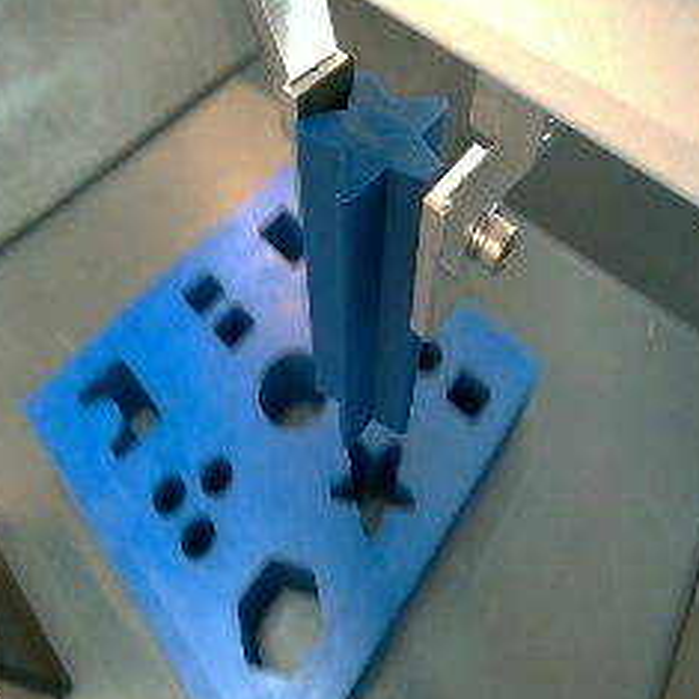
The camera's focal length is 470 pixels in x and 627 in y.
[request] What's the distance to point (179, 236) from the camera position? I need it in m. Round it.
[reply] approx. 0.41 m
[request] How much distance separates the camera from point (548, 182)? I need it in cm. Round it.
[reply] approx. 38 cm
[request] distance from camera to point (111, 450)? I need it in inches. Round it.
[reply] approx. 11 in
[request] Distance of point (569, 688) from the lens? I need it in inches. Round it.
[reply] approx. 10 in
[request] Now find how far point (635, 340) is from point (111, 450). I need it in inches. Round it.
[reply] approx. 15 in
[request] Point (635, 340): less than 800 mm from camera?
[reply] yes
